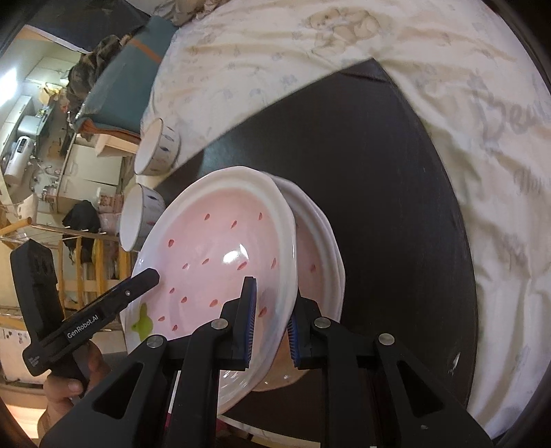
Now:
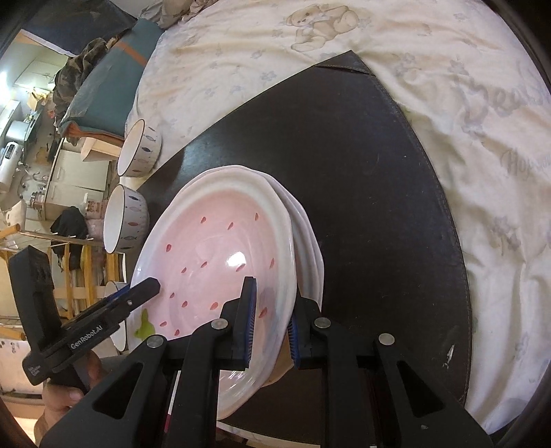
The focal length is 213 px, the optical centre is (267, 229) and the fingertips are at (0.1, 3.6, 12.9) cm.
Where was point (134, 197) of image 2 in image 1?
[153, 197]
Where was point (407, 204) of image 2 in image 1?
[423, 215]
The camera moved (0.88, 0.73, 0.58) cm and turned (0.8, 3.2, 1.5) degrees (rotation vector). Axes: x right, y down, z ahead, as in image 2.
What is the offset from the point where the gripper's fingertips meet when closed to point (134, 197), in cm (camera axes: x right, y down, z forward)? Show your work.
Same point in image 1: (153, 197)
Lens distortion: too large to triangulate
Estimated depth ≈ 27.4 cm
Right of the camera ≈ -20.0 cm
Down from the camera ≈ -4.7 cm
Offset = (right, down, depth) − fingertips = (-20.0, -4.7, 27.4) − (0.1, 3.6, 12.9) = (-20.1, -8.3, 14.5) cm
Between the fingers? no
